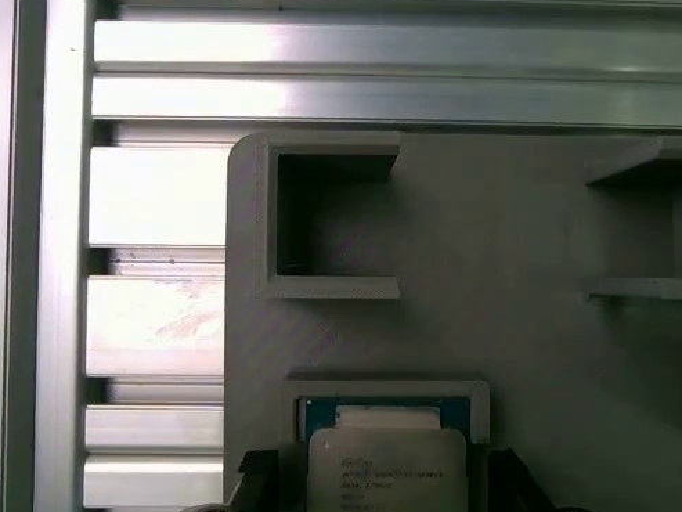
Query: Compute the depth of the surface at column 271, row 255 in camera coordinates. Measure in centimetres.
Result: about 12.5 cm
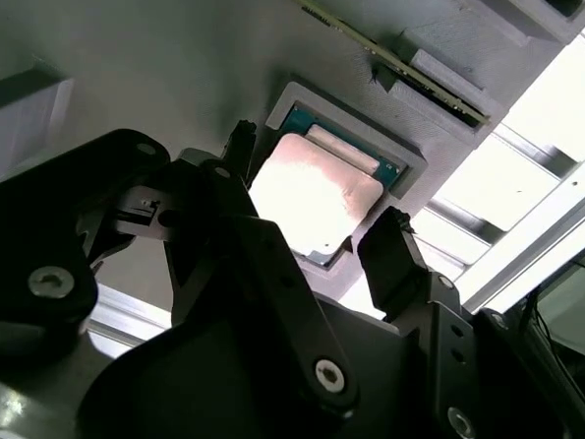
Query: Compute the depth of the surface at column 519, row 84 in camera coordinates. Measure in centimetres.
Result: about 13.5 cm
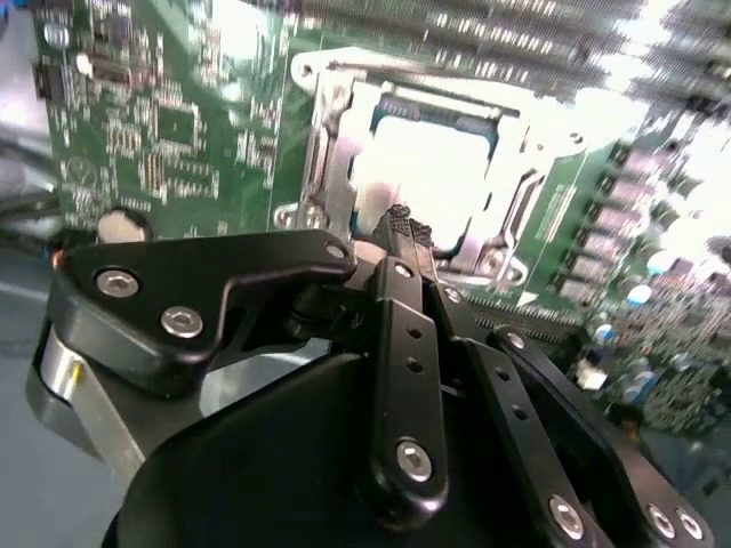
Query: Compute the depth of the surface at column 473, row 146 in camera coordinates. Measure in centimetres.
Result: about 15.1 cm
